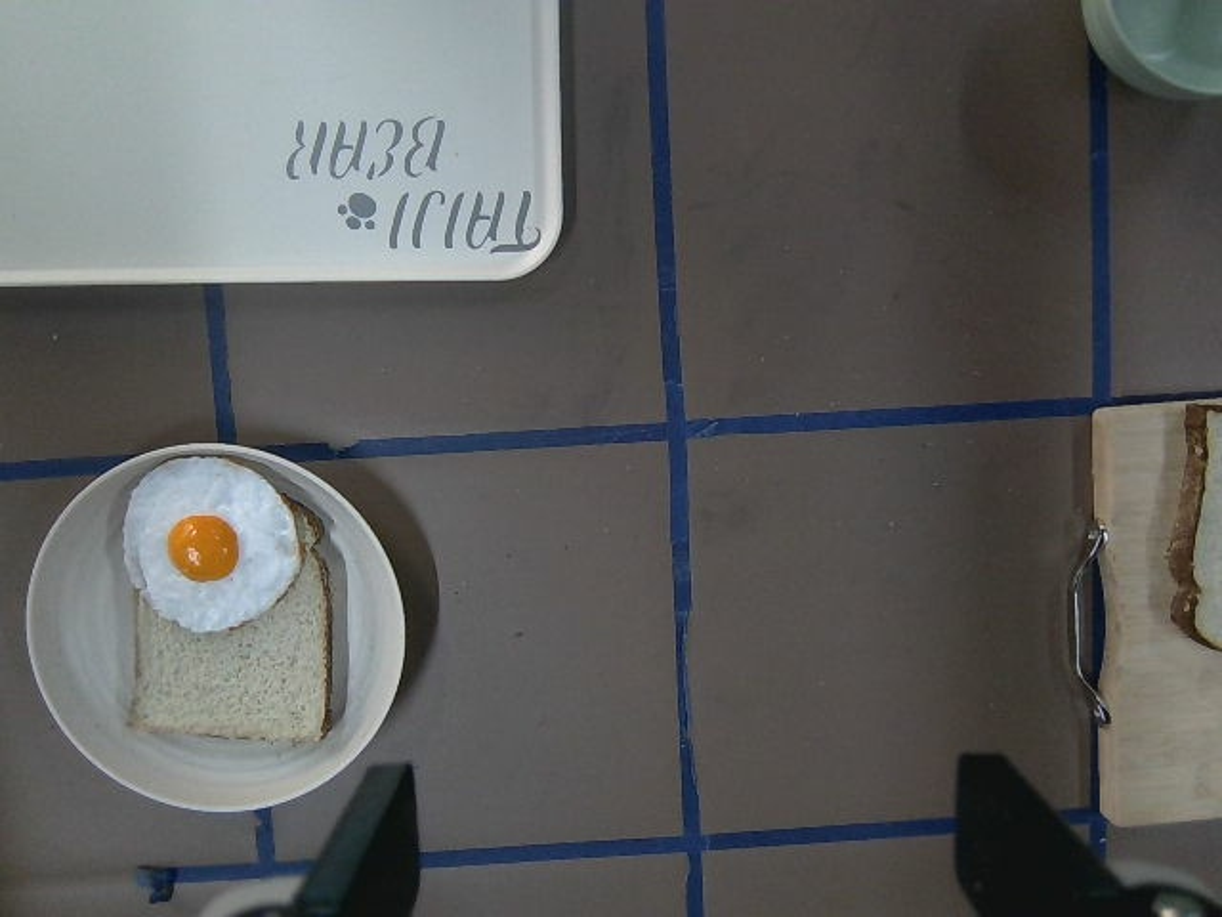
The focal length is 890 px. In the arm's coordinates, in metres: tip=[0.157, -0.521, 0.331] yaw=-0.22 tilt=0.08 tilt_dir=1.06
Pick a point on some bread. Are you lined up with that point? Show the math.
Bread: at (1194, 558)
Where the gripper would land: (625, 541)
Gap right in the image ≈ 0.311 m
Gap up in the image ≈ -0.013 m
Image right, in the arm's axes = (cos(yaw), sin(yaw)) = (cos(-0.22), sin(-0.22)) = (0.976, -0.218)
Image up, in the arm's axes = (-sin(yaw), cos(yaw)) = (0.218, 0.976)
Move = gap right × image right + gap up × image up = 0.311 × (0.976, -0.218) + (-0.013) × (0.218, 0.976) = (0.301, -0.080) m
New position = tip + move = (0.157, -0.521) + (0.301, -0.080) = (0.458, -0.601) m
Length of the move = √(0.301² + (-0.080)²) = 0.311 m
Lined up (within 0.02 m)? 0.311 ≥ 0.02, so no
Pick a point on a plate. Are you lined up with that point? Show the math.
Plate: at (79, 600)
Where the gripper would land: (625, 541)
Gap right in the image ≈ -0.299 m
Gap up in the image ≈ -0.025 m
Image right, in the arm's axes = (cos(yaw), sin(yaw)) = (cos(-0.22), sin(-0.22)) = (0.976, -0.218)
Image up, in the arm's axes = (-sin(yaw), cos(yaw)) = (0.218, 0.976)
Move = gap right × image right + gap up × image up = -0.299 × (0.976, -0.218) + (-0.025) × (0.218, 0.976) = (-0.297, 0.041) m
New position = tip + move = (0.157, -0.521) + (-0.297, 0.041) = (-0.140, -0.480) m
Length of the move = √((-0.297)² + 0.041²) = 0.300 m
Lined up (within 0.02 m)? 0.300 ≥ 0.02, so no
